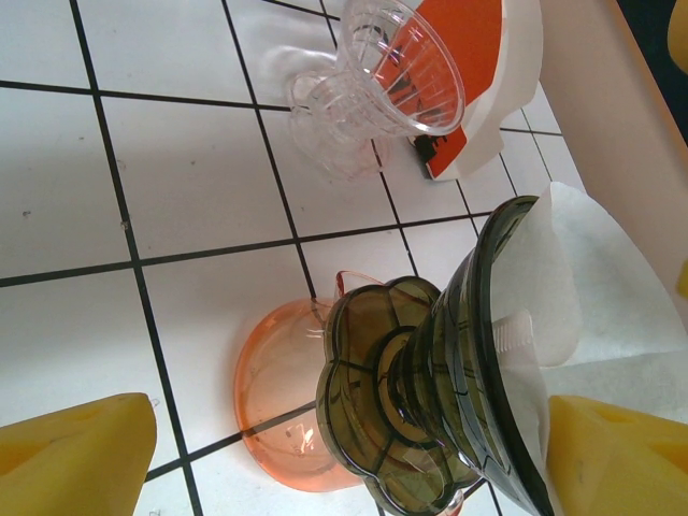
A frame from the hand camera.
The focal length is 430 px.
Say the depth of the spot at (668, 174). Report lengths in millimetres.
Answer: Close to 573 millimetres.
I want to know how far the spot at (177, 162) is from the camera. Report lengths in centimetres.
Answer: I'd say 24.8 centimetres.
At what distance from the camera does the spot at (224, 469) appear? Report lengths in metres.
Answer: Estimated at 0.212 metres.
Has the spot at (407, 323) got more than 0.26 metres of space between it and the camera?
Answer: no
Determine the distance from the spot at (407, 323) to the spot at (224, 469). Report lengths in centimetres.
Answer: I get 12.0 centimetres.
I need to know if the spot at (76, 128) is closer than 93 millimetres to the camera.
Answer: no
